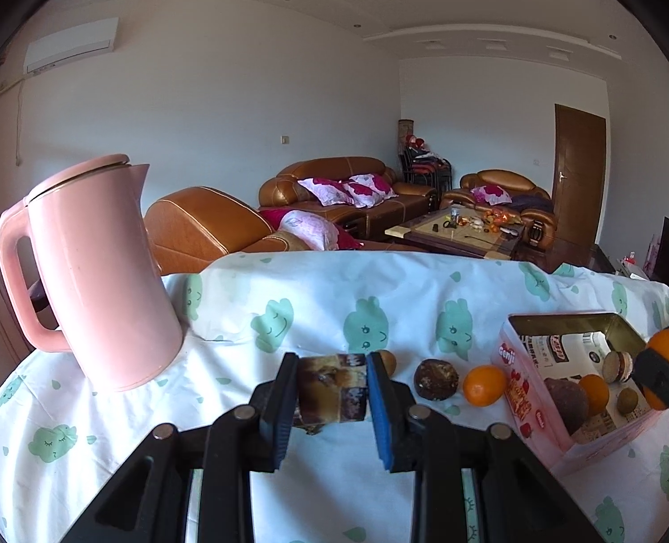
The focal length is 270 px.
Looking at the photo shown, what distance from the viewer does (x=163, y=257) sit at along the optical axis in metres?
1.36

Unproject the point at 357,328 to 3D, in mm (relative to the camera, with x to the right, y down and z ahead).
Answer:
(22, 55, 261)

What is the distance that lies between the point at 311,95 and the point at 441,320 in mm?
3212

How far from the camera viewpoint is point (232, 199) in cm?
115.9

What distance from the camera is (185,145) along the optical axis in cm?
183.9

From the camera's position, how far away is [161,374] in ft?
0.72

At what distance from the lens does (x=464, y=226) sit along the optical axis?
1.78 metres

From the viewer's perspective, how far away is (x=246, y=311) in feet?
0.92

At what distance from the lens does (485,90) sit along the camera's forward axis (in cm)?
307.5

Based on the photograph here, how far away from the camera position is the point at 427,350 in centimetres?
24.4

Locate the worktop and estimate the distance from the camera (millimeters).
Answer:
(295, 299), 276 millimeters

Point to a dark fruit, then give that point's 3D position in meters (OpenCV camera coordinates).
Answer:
(436, 380), at (0.080, 0.084, 0.191)

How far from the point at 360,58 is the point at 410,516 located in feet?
14.43

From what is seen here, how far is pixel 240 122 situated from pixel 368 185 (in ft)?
4.88

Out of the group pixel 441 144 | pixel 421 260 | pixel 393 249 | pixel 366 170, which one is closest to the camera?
pixel 421 260

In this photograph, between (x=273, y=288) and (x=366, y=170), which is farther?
(x=366, y=170)

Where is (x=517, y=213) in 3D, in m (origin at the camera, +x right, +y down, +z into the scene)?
(2.137, -0.717, 2.629)

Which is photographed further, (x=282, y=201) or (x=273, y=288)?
(x=282, y=201)

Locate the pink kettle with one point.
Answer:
(95, 273)

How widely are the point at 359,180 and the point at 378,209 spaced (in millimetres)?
575
